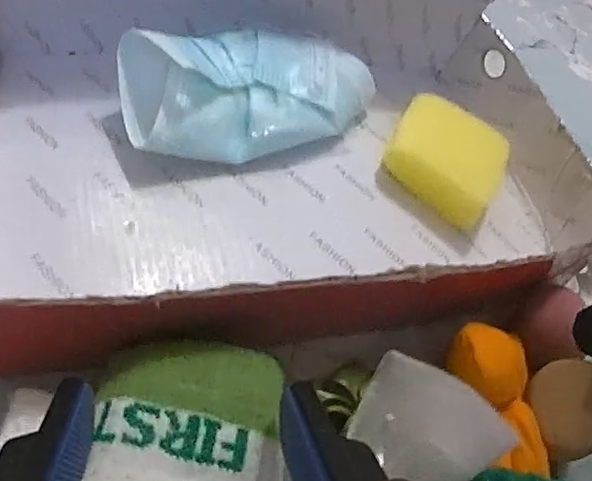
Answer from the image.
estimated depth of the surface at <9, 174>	17 cm
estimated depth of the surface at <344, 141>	25 cm
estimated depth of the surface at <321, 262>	20 cm
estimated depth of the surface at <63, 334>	12 cm
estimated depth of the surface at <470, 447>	12 cm
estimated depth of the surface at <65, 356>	13 cm
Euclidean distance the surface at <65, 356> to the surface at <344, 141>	17 cm
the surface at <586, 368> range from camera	17 cm
